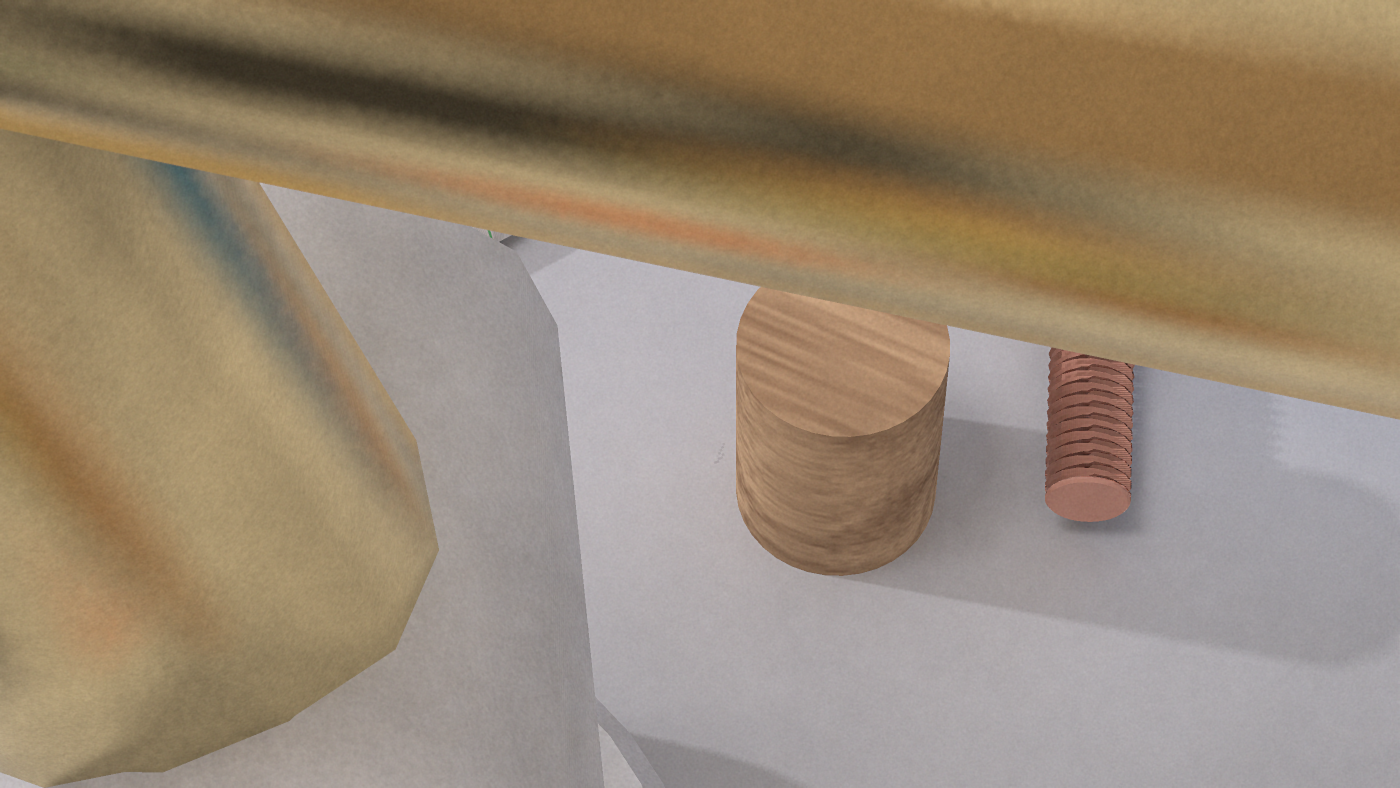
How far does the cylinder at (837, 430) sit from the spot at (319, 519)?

19.3 cm

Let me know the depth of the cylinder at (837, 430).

59.0 cm

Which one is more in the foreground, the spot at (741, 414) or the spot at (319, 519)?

the spot at (319, 519)

